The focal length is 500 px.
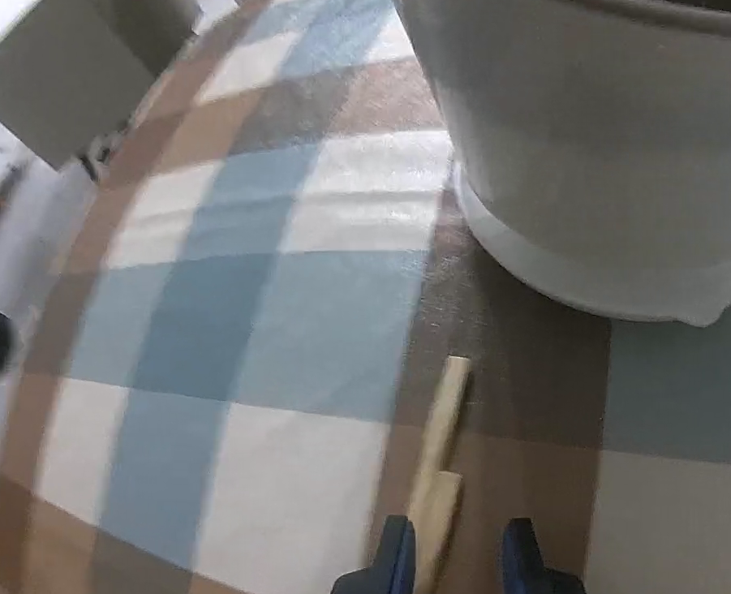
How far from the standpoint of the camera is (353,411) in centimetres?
15.1

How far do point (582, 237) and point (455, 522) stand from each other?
8.2 cm

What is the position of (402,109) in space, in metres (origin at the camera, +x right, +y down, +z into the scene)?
(0.013, -0.086, 0.216)

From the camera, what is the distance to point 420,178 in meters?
0.189

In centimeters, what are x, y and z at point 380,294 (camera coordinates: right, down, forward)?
(0.5, -0.1, 16.9)

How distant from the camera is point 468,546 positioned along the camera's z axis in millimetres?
118

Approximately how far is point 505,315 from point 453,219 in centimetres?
4.3

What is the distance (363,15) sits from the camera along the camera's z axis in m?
0.284

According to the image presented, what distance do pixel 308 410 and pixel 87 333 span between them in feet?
0.490

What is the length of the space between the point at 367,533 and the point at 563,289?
0.289 ft

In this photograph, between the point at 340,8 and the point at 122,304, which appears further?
the point at 340,8

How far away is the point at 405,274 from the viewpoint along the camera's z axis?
6.66 inches

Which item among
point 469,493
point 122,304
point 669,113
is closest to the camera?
point 669,113

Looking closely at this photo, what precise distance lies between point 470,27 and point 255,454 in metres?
0.138

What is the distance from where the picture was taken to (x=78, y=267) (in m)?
0.269

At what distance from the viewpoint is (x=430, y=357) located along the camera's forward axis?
0.493 feet

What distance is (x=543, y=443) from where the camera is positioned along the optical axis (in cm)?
12.5

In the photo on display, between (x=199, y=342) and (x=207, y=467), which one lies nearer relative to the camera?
(x=207, y=467)

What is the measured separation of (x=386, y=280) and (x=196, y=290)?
0.088 m

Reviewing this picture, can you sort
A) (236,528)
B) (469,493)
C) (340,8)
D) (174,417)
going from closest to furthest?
(469,493)
(236,528)
(174,417)
(340,8)

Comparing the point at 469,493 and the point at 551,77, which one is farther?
the point at 469,493

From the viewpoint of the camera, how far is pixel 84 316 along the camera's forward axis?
241 millimetres

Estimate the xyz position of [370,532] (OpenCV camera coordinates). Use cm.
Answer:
(0.0, 6.6, 13.0)
